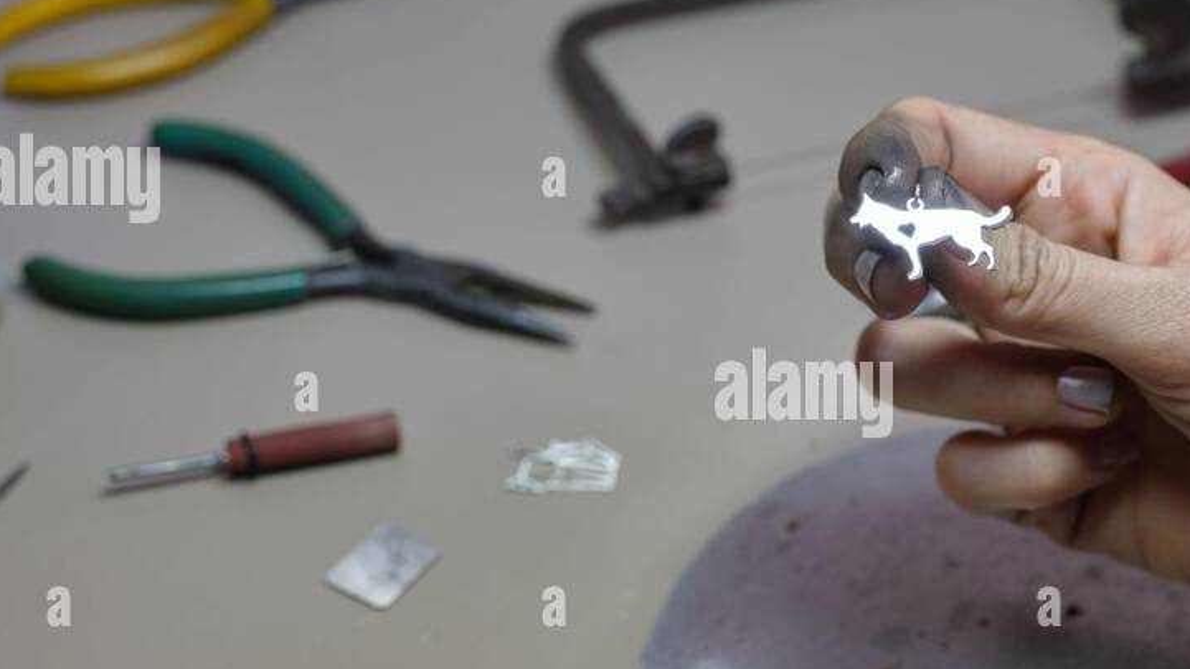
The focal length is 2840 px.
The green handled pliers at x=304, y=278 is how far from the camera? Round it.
The camera is 65 centimeters from the green handled pliers at x=304, y=278.
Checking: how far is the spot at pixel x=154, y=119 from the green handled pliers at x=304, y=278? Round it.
8 centimeters
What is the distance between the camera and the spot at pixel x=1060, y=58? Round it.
Somewhere near 75 centimeters.
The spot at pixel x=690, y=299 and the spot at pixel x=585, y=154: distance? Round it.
Roughly 6 centimeters in a straight line.
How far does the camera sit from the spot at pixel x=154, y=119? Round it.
Close to 71 centimeters.
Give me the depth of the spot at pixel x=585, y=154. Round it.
It's 71 centimeters away.
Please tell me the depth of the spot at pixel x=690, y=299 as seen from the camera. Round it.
Depth: 67 centimeters.
